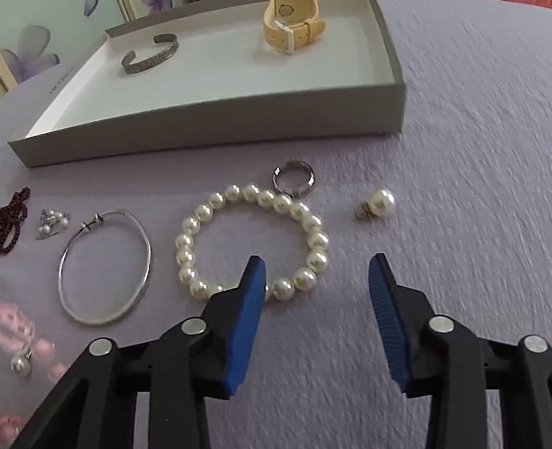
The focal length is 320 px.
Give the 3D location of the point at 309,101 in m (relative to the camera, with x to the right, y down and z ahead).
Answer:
(0.016, -0.062, 0.154)

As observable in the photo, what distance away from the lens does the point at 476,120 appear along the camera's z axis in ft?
0.536

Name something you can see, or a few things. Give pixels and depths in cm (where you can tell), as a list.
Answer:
- grey tray (214, 128): 17.9 cm
- ring (294, 178)
- silver cuff (150, 55): 29.7 cm
- silver bangle (105, 267)
- yellow watch (291, 18)
- pearl earring (377, 204): 14.1 cm

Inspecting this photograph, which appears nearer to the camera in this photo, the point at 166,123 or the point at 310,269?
the point at 310,269

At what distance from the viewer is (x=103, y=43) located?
1.047ft

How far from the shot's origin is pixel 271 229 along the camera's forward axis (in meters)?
0.154

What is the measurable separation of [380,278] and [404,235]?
0.142 ft

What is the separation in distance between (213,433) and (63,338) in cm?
9.9

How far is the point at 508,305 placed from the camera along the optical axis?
10.8 cm

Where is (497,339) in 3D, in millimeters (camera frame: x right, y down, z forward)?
(87, 50, 103)

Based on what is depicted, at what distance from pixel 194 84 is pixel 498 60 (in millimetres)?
255

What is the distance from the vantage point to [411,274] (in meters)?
0.128

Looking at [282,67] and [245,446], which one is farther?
[282,67]

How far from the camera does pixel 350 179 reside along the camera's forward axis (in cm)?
16.0

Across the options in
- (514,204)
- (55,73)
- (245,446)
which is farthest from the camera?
(55,73)

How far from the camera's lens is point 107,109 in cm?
25.3

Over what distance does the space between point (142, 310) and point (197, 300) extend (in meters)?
0.030

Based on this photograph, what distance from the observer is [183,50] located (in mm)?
285
